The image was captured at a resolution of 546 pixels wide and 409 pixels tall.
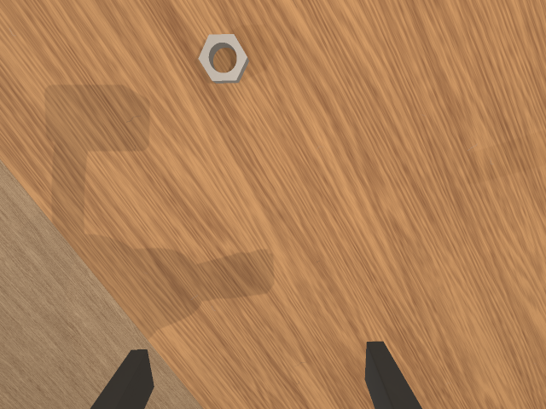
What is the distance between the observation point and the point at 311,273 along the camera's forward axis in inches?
9.38

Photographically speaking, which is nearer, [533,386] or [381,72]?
[381,72]

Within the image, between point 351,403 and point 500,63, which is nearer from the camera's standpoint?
point 500,63

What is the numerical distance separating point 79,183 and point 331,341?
22.8 cm

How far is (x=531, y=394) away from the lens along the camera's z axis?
266mm

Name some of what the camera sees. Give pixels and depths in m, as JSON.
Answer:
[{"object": "nut", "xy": [211, 52], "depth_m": 0.189}]

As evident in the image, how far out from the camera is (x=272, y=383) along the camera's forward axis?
0.266m

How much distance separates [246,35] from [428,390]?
0.315m

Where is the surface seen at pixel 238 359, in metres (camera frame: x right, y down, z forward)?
(-0.029, 0.130, 0.260)

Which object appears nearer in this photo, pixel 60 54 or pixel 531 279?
pixel 60 54

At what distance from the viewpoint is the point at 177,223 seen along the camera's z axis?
9.01 inches

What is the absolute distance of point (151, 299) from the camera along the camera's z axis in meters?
0.246

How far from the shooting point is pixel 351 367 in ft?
0.856

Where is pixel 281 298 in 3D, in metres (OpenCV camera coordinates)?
(0.006, 0.074, 0.244)

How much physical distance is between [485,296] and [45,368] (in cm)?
138.4

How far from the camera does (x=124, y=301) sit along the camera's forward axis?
24.6cm

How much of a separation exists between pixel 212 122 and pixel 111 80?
0.230 feet

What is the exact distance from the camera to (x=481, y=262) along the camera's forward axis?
0.234 m
